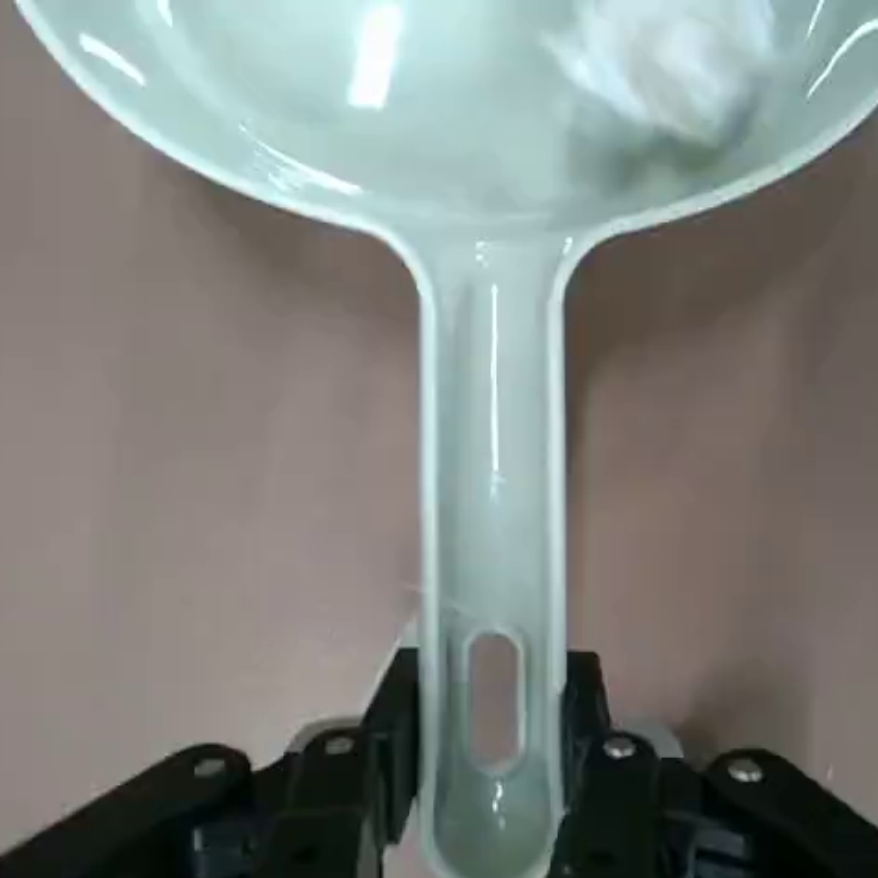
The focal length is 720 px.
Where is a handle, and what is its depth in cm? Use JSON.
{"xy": [491, 295], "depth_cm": 15.9}
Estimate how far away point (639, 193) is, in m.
0.191
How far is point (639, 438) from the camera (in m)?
0.216
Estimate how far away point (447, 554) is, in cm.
14.9
